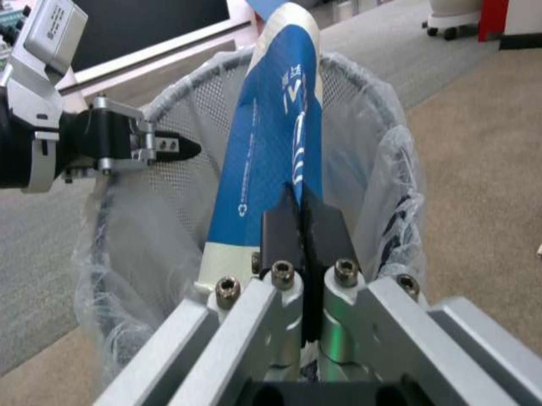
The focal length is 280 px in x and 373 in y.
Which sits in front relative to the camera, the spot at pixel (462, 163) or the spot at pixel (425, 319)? The spot at pixel (425, 319)
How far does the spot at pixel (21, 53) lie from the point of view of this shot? 16.7 centimeters
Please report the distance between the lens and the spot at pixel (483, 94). 106.9 centimeters
